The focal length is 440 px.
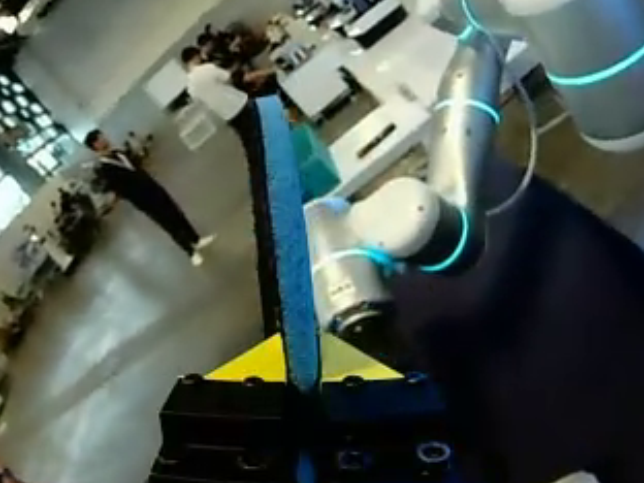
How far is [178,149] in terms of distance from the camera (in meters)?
7.37

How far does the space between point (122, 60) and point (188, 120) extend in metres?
1.75

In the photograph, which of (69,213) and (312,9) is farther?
(69,213)

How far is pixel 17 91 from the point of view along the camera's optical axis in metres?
6.41

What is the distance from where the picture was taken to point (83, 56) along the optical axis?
6628mm

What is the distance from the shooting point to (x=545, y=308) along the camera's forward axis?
69.9 centimetres

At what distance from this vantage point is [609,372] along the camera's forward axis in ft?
1.77

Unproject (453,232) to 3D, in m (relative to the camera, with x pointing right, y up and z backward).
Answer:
(0.161, 0.008, -0.524)

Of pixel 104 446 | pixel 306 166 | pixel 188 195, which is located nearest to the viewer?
pixel 306 166

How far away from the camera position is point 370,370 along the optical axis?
0.10 metres

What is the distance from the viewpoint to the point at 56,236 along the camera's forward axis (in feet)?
21.84

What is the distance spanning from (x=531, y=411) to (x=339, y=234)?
0.42 m

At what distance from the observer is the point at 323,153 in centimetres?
175.5

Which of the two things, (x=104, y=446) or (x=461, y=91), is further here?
(x=104, y=446)

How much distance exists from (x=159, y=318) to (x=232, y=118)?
2.08 metres

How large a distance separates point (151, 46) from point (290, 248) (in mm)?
7999

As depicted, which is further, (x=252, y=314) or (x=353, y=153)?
(x=252, y=314)

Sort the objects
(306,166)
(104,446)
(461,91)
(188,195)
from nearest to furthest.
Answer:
(461,91) → (306,166) → (104,446) → (188,195)

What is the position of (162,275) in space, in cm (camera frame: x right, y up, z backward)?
(-179.7, -42.8, -473.0)

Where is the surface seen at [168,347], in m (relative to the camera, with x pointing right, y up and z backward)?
(-1.284, -0.939, -3.494)

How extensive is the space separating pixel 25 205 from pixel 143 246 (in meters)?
2.74

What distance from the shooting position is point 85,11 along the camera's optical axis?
6.17 m

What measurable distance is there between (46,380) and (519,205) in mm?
5958
